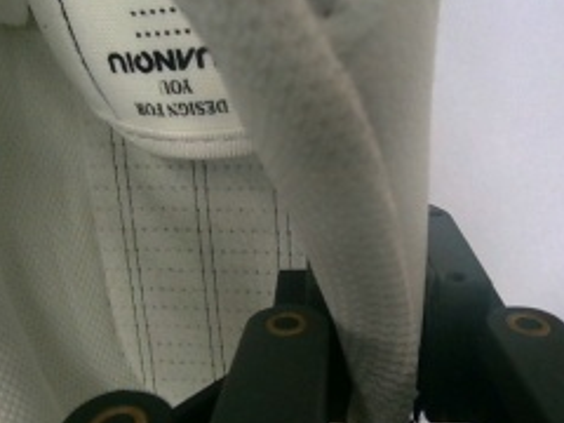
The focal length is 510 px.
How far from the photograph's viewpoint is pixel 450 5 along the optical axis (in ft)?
0.661

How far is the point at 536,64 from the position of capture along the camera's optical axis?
0.647 ft

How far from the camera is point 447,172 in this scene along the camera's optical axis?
214 millimetres

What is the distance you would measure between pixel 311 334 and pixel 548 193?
173 mm

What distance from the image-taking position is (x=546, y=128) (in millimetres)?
201

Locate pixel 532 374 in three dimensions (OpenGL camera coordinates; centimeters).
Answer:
(3.1, -2.0, -6.1)

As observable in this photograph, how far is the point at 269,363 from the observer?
2.64 inches

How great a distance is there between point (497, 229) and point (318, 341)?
167 millimetres

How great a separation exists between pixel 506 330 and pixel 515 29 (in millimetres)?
167

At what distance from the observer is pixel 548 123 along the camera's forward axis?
20.0cm

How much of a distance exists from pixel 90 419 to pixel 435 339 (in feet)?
0.162

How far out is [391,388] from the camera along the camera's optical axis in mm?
77

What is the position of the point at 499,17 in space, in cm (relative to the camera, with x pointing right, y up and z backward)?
(8.8, 7.8, -19.8)

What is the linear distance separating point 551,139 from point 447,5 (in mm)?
70

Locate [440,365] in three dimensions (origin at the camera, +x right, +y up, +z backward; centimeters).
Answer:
(2.5, -2.4, -7.8)

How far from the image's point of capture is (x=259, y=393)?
6.1cm

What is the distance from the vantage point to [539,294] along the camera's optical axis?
0.701 ft
